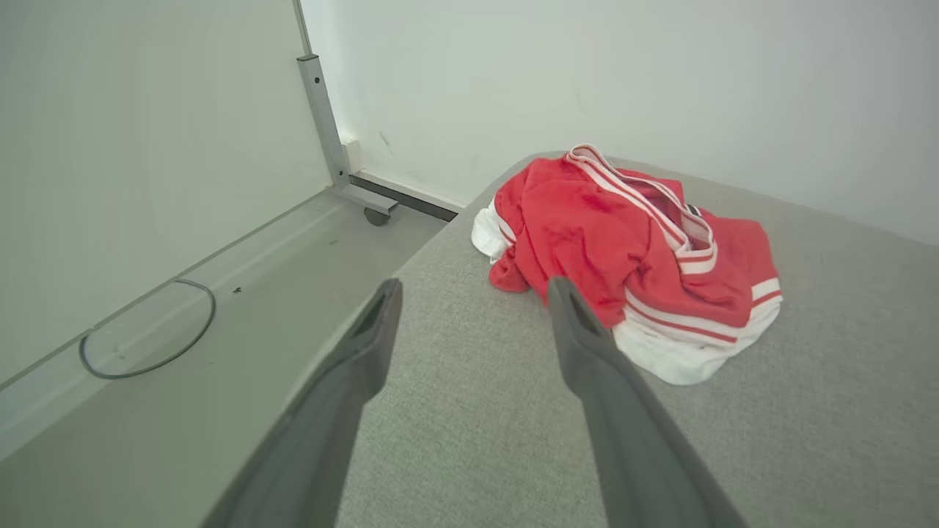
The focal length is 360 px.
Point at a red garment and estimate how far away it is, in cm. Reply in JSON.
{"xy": [631, 248], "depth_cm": 24.9}
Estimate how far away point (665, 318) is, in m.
0.231
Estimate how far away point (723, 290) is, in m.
0.241
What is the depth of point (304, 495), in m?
0.055
